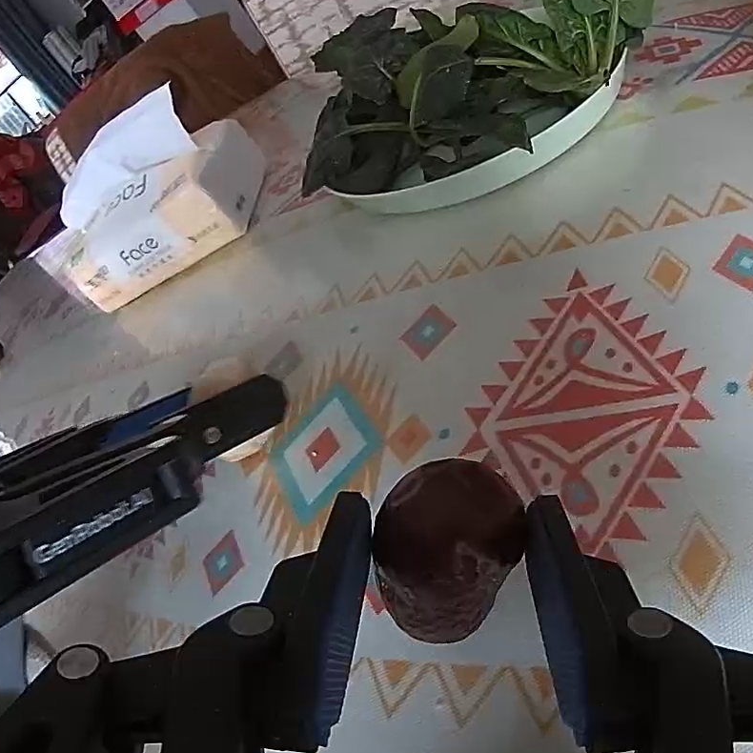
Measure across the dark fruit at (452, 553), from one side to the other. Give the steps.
Physical span ≈ 3.0 cm
Opposite edges: (380, 510), (502, 583)
Span in the image = √((502 − 380)² + (583 − 510)²) = 142 px
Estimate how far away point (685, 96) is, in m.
0.228
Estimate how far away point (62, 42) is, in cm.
516.6
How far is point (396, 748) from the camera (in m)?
0.126
